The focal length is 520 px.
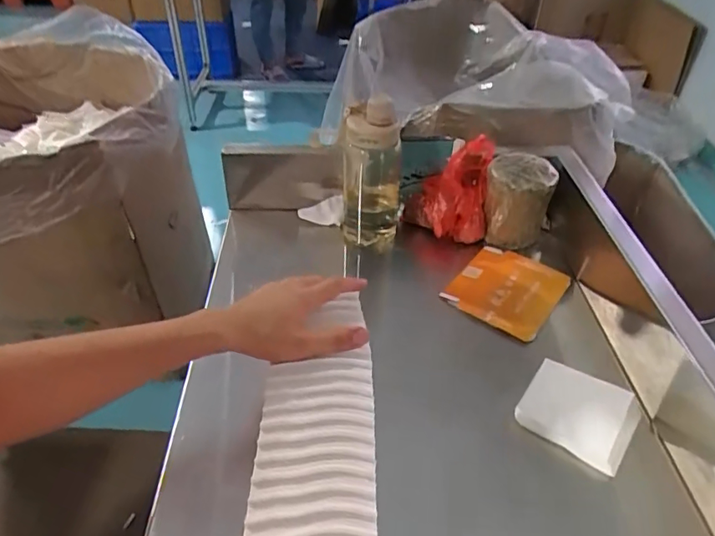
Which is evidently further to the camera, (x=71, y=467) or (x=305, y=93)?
(x=305, y=93)

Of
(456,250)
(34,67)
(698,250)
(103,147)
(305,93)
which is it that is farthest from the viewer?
(305,93)

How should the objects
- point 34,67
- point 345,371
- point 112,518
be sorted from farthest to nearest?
point 34,67 → point 112,518 → point 345,371

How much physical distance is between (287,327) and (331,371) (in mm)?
57

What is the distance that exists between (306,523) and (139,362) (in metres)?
0.186

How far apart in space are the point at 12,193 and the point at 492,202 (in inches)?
37.59

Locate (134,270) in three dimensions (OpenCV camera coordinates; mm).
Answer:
(-564, 5, 1303)

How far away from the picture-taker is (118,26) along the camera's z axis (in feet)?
5.012

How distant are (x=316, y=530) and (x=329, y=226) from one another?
0.474m

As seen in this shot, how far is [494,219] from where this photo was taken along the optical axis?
72.9 cm

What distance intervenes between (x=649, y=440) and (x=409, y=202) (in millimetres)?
425

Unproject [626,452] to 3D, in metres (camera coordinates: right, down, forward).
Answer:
(0.266, 0.182, 0.509)

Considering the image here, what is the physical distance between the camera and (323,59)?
2.444m

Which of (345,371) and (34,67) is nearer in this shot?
(345,371)

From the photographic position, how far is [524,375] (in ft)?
1.872

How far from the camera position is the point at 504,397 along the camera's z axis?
548 millimetres

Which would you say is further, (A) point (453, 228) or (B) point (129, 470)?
(B) point (129, 470)

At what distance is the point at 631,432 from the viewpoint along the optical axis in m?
0.522

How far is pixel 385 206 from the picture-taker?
0.738 meters

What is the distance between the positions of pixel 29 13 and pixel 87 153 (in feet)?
2.760

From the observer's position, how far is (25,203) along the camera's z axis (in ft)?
3.499

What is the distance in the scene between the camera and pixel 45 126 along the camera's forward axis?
1.445 meters

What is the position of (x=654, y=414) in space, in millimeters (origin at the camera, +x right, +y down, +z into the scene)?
(315, 156, 548)
